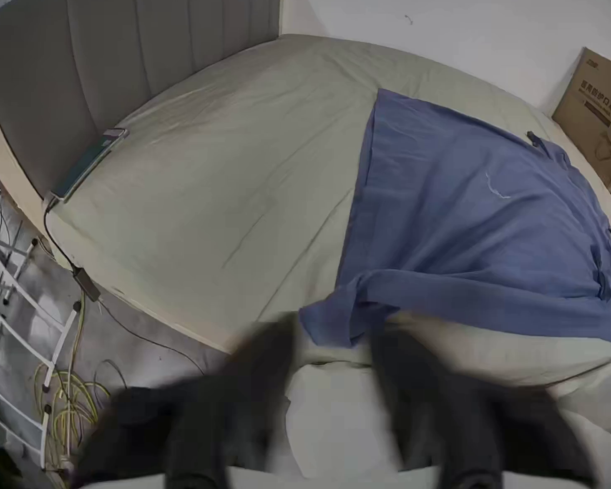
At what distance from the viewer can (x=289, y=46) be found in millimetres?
636

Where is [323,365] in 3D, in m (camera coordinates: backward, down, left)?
(-0.147, 0.082, -0.010)

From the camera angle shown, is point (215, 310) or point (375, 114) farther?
point (375, 114)

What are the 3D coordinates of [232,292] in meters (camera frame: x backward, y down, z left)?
(-0.184, 0.039, 0.059)

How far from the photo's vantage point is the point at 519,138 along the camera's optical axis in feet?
1.147

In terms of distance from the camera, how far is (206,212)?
0.227 m

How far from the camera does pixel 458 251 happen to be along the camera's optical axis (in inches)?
7.88

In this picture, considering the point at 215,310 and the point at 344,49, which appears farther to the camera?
the point at 344,49

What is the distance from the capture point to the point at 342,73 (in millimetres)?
474

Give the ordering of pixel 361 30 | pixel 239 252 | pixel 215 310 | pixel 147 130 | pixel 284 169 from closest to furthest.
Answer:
pixel 215 310
pixel 239 252
pixel 284 169
pixel 147 130
pixel 361 30

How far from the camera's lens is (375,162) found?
27.7 centimetres

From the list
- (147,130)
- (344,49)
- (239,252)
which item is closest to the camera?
(239,252)

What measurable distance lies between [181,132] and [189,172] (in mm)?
112

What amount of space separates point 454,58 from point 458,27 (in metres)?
0.158

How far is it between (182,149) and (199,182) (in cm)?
8.3

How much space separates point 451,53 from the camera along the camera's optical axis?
0.684 m

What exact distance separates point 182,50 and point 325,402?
71.2 centimetres

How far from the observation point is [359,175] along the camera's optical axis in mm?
263

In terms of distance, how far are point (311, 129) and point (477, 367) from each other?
0.349 m

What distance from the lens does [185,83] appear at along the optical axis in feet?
1.427

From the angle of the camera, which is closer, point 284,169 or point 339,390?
point 339,390

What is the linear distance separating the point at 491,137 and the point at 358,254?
420mm

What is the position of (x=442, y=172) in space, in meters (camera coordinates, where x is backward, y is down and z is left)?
(-0.269, -0.092, -0.181)
